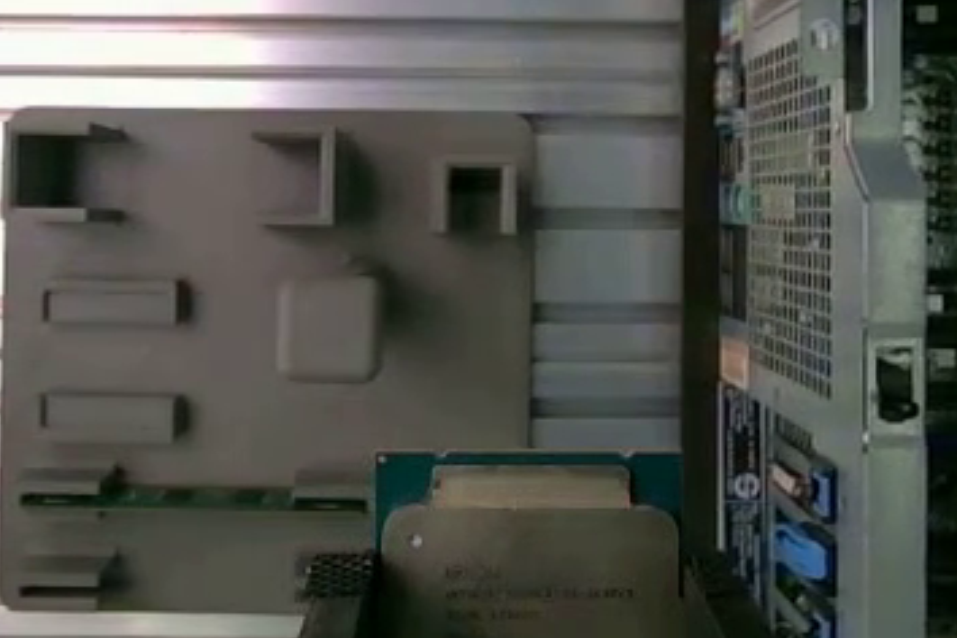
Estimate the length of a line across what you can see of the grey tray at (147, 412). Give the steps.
Actual span ≈ 21.6 cm
Edge pixels: (7, 359), (529, 364)
Span in pixels = √((529 − 7)² + (364 − 359)²) = 522 px
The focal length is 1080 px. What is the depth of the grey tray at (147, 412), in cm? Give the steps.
Distance from the camera = focal length × actual span ÷ span in pixels = 1080 × 21.6 ÷ 522 = 44.7 cm
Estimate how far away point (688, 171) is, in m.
0.436
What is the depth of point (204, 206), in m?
0.445
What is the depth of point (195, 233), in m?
0.445
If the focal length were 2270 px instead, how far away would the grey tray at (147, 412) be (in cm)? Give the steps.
Distance from the camera = focal length × actual span ÷ span in pixels = 2270 × 21.6 ÷ 522 = 93.9 cm
